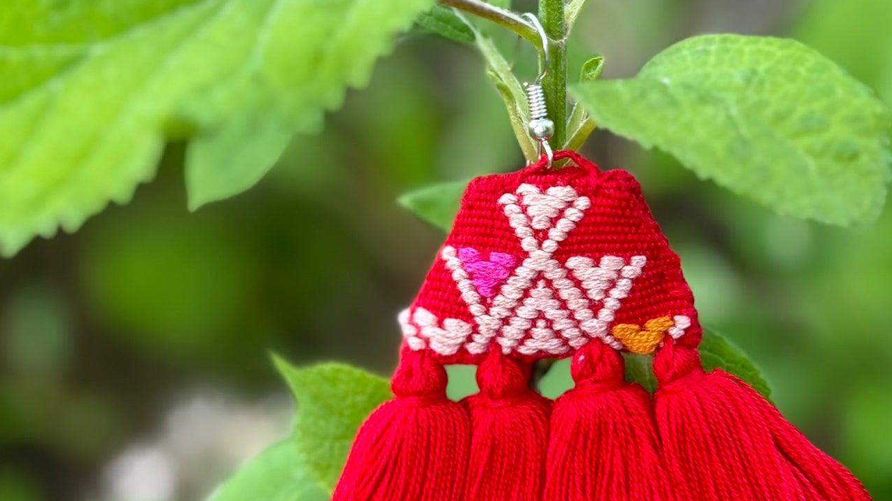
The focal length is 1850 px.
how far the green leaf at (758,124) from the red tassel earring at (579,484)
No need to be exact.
Straight line: 52 mm.
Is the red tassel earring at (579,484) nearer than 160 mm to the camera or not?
No
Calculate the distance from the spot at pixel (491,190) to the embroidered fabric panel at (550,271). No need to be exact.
Looks like 13 mm.
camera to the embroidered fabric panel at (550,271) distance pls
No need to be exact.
Maybe 226 mm.
